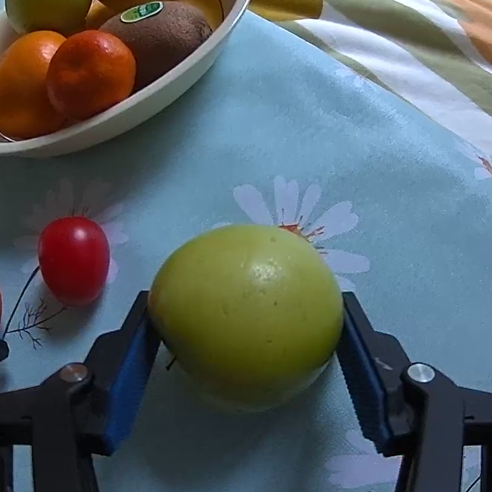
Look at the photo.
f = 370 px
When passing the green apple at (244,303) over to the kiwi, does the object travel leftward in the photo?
yes
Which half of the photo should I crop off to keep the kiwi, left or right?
right
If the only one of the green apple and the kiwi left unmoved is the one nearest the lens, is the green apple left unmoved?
yes
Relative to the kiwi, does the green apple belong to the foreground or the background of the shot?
the foreground
